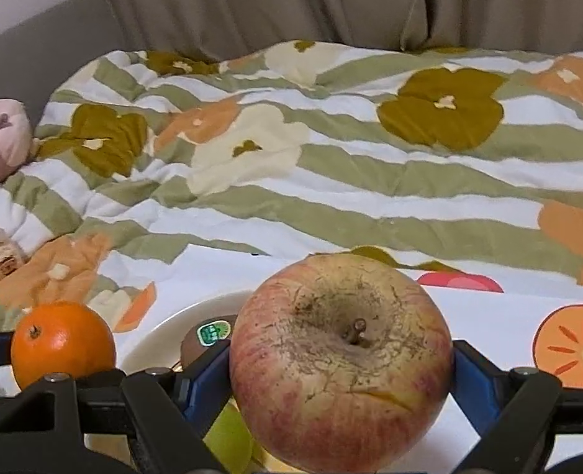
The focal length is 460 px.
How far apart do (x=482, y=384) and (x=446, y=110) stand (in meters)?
0.81

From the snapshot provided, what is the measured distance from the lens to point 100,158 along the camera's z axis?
97.8 cm

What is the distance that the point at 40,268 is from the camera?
0.78m

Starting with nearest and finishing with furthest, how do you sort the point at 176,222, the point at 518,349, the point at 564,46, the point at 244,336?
the point at 244,336 → the point at 518,349 → the point at 176,222 → the point at 564,46

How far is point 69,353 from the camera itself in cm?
19.1

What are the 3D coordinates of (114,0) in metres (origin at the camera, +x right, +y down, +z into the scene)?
(-0.650, -0.835, 1.415)

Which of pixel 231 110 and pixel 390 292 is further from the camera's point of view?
pixel 231 110

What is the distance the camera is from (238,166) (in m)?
0.87

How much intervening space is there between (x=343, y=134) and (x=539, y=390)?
31.81 inches

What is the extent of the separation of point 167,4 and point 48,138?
657 mm

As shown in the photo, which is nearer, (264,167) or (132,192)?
(264,167)

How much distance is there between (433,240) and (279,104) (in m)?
0.52

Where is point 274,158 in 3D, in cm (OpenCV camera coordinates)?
(-3.3, -14.3, 84.2)

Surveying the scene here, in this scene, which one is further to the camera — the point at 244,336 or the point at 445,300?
the point at 445,300

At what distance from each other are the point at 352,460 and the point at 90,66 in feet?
4.42

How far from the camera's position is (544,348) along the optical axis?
258 millimetres

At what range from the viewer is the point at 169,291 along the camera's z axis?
38.3cm

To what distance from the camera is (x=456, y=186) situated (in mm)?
684

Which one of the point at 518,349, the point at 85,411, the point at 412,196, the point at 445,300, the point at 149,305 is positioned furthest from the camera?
the point at 412,196

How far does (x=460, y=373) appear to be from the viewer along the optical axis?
113 mm

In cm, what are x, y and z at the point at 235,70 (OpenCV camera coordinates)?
(-17.8, -50.8, 135.3)

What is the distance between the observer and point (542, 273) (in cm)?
51.3
